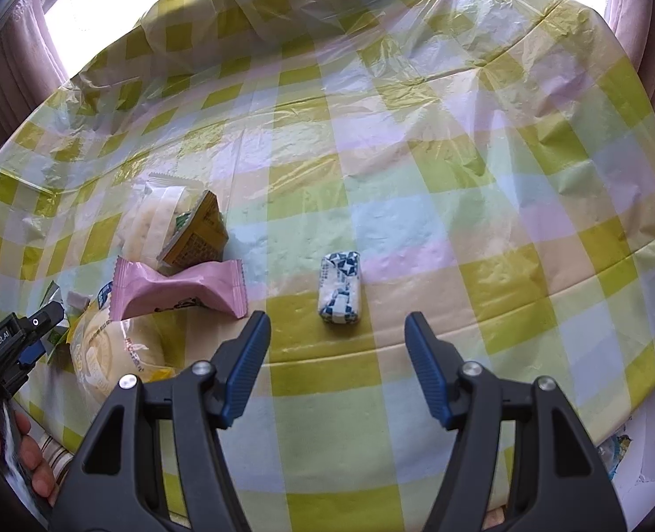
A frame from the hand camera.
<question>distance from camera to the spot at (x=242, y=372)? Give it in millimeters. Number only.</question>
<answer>81</answer>
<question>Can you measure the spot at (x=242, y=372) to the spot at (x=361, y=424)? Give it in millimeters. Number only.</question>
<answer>70</answer>
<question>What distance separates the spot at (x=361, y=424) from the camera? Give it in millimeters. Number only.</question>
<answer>115</answer>
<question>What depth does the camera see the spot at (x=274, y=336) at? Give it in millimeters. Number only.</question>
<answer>142</answer>
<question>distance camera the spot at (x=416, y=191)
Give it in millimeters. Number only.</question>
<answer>171</answer>
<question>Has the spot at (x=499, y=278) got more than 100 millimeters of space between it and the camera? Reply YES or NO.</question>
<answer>YES.</answer>
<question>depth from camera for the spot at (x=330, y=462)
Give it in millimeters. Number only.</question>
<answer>107</answer>
